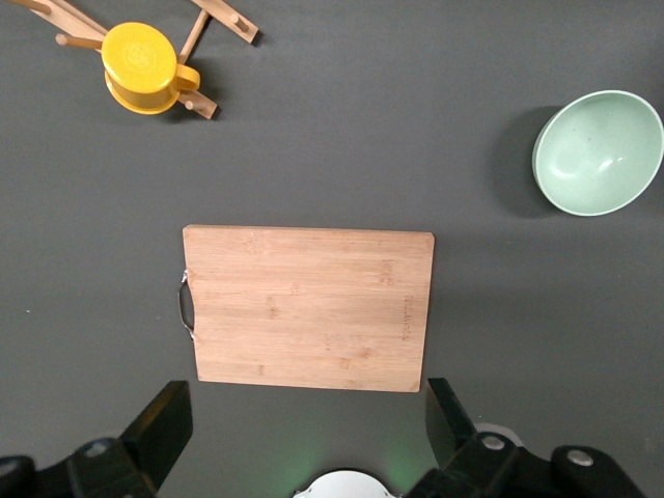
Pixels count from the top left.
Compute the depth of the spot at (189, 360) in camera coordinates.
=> 23.8 in.
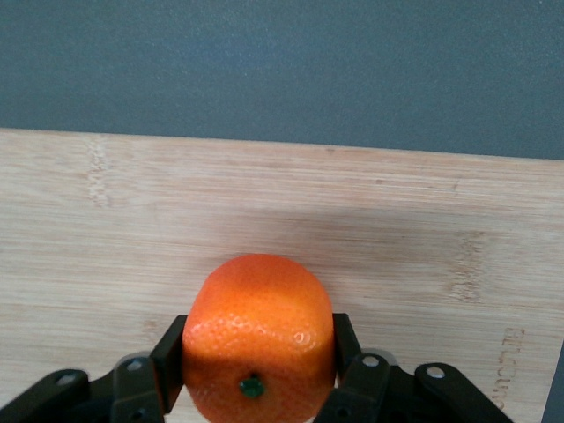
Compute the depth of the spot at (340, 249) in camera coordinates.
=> 6.6 in.
